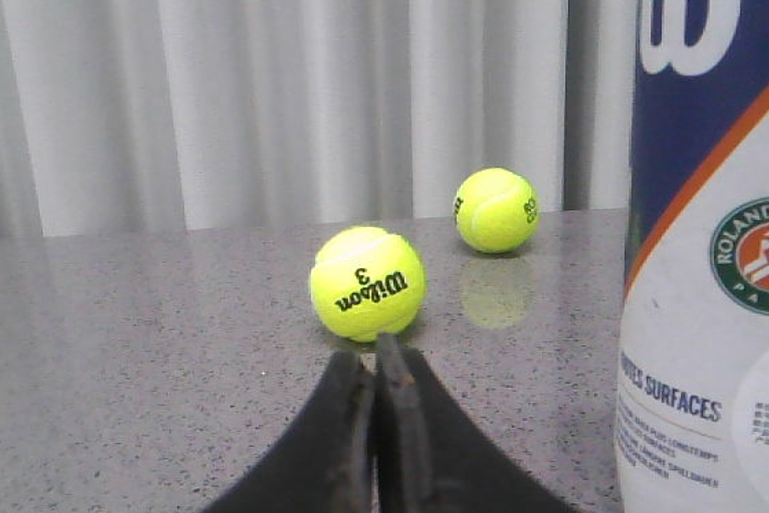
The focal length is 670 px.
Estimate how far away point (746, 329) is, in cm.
17.4
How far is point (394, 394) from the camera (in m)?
0.103
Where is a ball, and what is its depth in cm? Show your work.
Pixel: (366, 284)
Edges: (313, 266), (422, 302)
Apparent size = √((422 - 313)² + (302 - 266)²) = 115 px
Real size ≈ 6.5 cm
Depth = focal length × real size / apparent size = 670 × 6.5 / 115 = 37.9 cm
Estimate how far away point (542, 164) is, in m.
0.649
